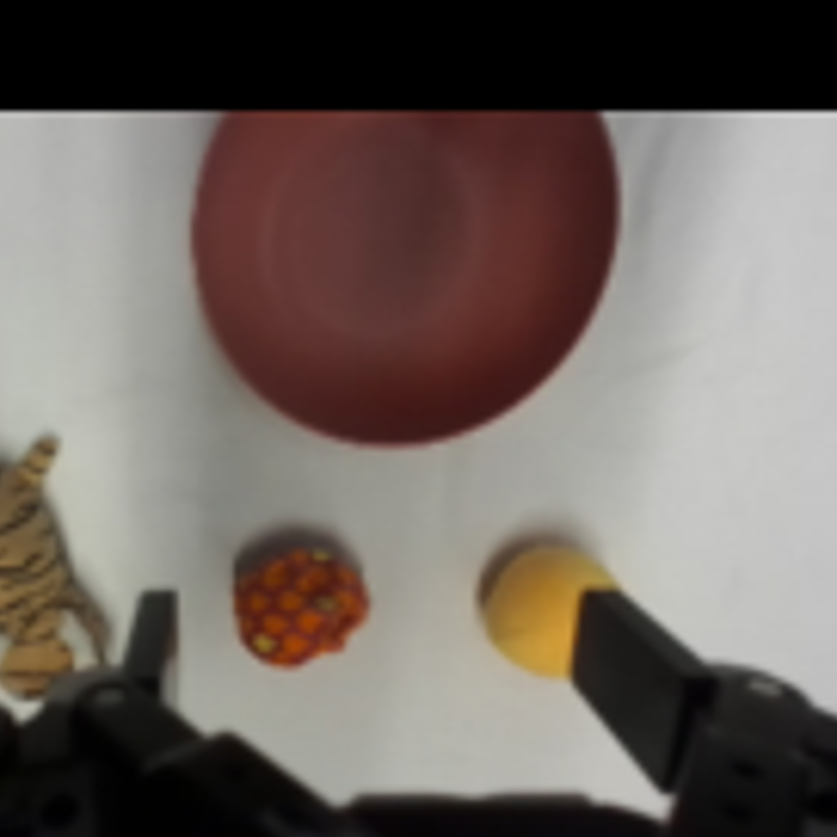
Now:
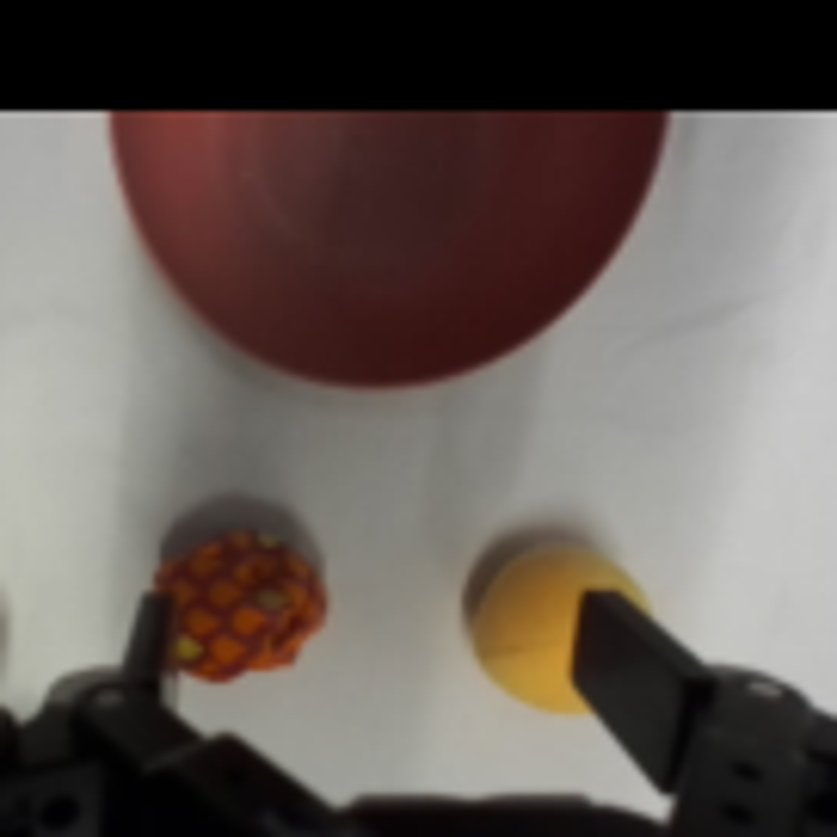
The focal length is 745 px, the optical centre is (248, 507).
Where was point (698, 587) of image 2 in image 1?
[671, 573]
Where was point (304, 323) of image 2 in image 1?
[342, 390]
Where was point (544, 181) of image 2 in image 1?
[527, 267]
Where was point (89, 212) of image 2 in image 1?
[167, 307]
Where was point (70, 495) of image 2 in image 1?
[161, 526]
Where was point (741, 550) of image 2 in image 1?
[705, 541]
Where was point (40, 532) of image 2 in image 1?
[137, 556]
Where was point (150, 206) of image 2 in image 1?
[223, 317]
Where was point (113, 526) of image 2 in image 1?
[196, 548]
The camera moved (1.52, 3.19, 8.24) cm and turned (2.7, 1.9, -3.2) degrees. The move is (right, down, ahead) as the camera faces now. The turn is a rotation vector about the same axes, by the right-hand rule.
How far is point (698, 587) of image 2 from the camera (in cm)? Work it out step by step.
Same point in image 1: (671, 573)
Lens distortion: small
Corrected for the turn = (671, 573) rotated by (-2.7, -1.9, 3.2) degrees = (636, 630)
Disparity in x = 636 - 698 = -62 px
Pixels from centre = 636 - 248 = 388 px
Depth = (focal length × move right - pixels from centre × move ahead) / disparity = (745 × 1.52 - 388 × 8.24) / (-62) = (1132.4 - 3197.12) / (-62) = -2064.72 / (-62) = 33.3 cm
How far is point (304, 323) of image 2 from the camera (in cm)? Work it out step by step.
Same point in image 1: (342, 390)
Lens distortion: small
Corrected for the turn = (342, 390) rotated by (-2.7, -1.9, 3.2) degrees = (322, 431)
Disparity in y = 431 - 323 = 108 px
Pixels from centre = 431 - 507 = -76 px
Depth = (focal length × move down - pixels from centre × move ahead) / disparity = (745 × 3.19 - (-76) × 8.24) / 108 = (2376.55 - (-626.24)) / 108 = 3002.79 / 108 = 27.8 cm
